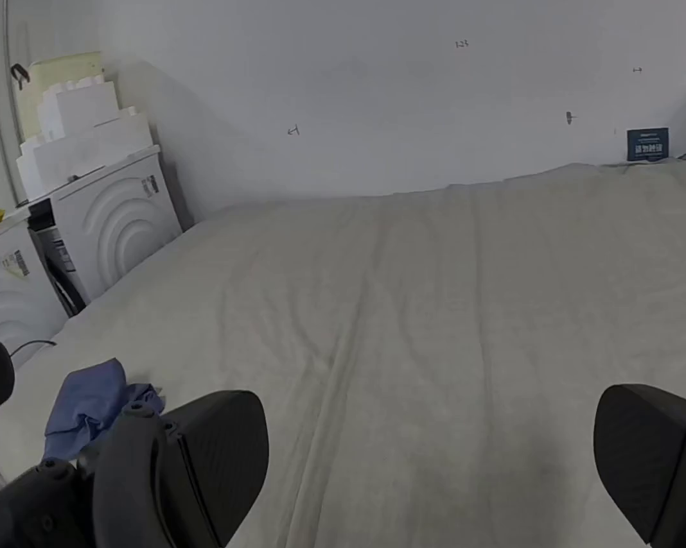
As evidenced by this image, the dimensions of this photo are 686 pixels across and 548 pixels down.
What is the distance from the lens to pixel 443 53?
0.99 m

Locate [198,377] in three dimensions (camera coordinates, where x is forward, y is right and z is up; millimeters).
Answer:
(595, -250, -178)

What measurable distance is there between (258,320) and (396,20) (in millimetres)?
991

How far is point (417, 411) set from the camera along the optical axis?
1.426ft

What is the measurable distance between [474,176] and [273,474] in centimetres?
110.0

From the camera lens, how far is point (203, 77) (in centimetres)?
128.3

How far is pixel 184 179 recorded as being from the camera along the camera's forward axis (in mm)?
1560

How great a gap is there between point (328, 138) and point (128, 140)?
835 mm

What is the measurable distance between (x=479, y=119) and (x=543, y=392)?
38.19 inches

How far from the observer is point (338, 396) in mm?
491

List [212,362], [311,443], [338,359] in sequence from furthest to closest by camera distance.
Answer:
[212,362] → [338,359] → [311,443]

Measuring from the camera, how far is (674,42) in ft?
2.24

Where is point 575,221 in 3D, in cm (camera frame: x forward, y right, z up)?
(69.4, 51.5, 10.8)

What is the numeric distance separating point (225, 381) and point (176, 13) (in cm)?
143.0

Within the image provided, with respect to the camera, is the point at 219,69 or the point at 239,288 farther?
the point at 219,69

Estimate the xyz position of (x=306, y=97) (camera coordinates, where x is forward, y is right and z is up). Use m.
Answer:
(1.208, -0.155, 0.615)

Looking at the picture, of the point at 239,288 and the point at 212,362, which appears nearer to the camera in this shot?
the point at 212,362

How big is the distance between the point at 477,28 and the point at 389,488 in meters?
1.21

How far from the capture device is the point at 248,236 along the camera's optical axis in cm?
111.7

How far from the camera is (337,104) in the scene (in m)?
1.19

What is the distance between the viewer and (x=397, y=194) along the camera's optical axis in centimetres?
119.1

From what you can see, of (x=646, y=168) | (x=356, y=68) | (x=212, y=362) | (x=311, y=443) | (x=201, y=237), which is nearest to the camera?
(x=311, y=443)

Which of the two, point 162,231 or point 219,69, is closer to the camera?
point 219,69
